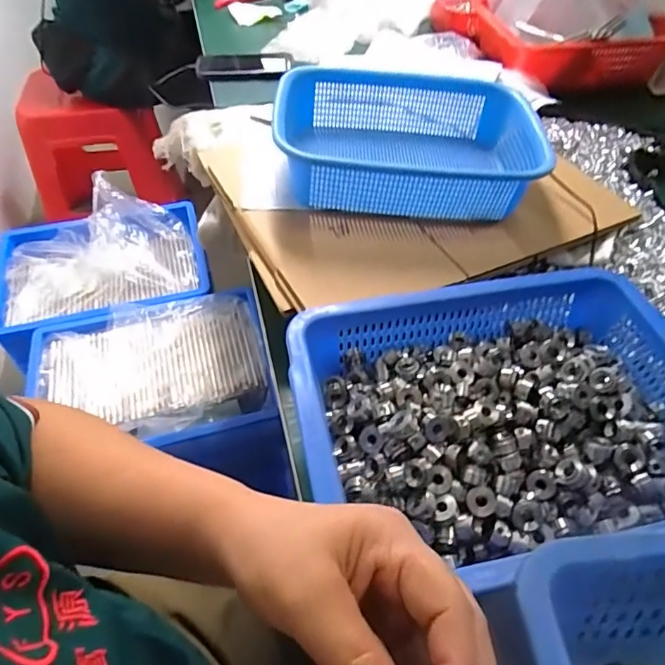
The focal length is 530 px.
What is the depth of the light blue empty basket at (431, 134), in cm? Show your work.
Edge pixels: (273, 134), (555, 157)
True size ≈ 31.7 cm
Size in the image = √((555 - 273)² + (157 - 134)²) = 283 px
Depth = focal length · true size / size in the image = 530 · 31.7 / 283 = 59.4 cm
